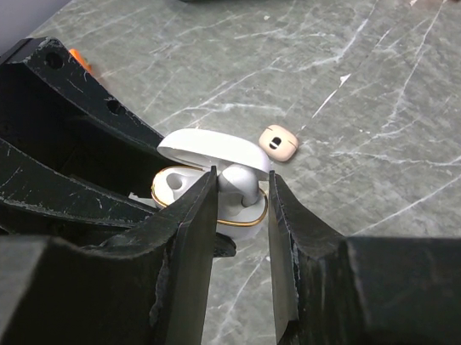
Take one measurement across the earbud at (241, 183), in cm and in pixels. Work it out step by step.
True size ≈ 2.0 cm
Opposite edges: (221, 172), (259, 194)
Size in pixels = √((259 - 221)² + (194 - 172)²) = 44 px
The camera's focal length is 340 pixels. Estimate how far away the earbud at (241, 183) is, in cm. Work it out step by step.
Depth = focal length × true size / size in pixels = 340 × 2.0 / 44 = 15.5 cm
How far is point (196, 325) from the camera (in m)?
0.10
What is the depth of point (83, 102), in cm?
15.1
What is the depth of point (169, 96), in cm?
54.5
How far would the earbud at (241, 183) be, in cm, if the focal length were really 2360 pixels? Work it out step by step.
Depth = focal length × true size / size in pixels = 2360 × 2.0 / 44 = 107.3 cm
